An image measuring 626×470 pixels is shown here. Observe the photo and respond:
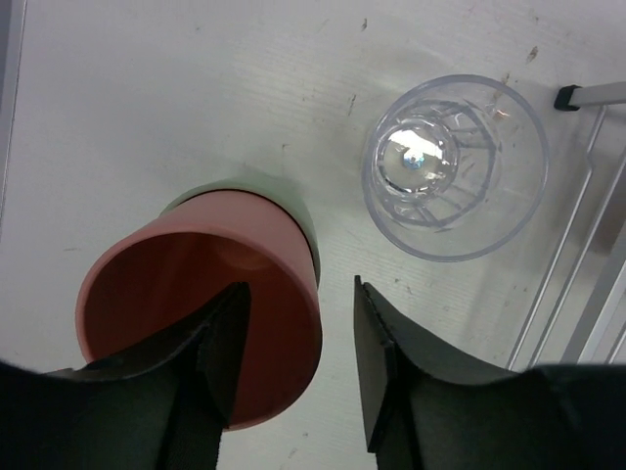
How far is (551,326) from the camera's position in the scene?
0.285 m

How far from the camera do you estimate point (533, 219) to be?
0.261 meters

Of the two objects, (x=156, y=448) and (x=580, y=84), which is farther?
(x=580, y=84)

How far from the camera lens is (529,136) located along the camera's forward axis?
247 mm

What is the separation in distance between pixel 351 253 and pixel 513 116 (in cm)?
13.8

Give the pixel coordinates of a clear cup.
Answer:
(455,166)

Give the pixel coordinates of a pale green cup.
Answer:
[298, 210]

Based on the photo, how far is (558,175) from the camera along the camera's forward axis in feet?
0.829

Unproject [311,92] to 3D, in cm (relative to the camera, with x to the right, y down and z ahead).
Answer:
(-0.5, -9.2, 24.1)

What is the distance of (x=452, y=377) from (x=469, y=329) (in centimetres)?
24.6

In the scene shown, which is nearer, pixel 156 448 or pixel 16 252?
pixel 156 448

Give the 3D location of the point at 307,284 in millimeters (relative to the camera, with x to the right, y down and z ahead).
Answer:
(-4, 15, 127)

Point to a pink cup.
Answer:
[197, 305]

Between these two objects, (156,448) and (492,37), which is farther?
(492,37)

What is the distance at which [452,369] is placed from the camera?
2.71 inches

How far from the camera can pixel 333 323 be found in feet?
0.943

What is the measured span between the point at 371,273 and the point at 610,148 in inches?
6.99

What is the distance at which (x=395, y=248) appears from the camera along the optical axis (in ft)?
0.885

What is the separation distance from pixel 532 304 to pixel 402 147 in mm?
152

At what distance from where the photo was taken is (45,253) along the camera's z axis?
0.276m
